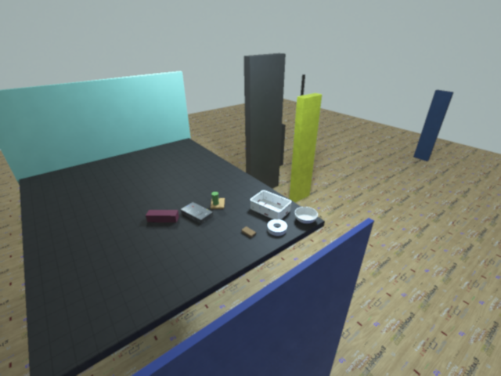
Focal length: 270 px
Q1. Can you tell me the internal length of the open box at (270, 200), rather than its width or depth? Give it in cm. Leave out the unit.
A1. 14

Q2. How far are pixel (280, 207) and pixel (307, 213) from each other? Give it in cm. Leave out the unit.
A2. 11

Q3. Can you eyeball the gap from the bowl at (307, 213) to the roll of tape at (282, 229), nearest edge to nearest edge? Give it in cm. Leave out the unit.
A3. 5

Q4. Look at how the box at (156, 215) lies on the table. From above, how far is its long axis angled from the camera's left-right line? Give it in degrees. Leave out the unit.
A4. 2

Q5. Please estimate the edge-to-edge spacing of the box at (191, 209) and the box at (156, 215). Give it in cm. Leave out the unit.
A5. 2

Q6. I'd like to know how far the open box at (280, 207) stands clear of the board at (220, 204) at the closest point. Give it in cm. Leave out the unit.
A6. 11

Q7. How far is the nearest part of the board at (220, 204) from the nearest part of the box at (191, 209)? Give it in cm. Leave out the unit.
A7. 3

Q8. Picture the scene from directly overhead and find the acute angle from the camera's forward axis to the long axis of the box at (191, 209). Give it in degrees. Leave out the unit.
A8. 52

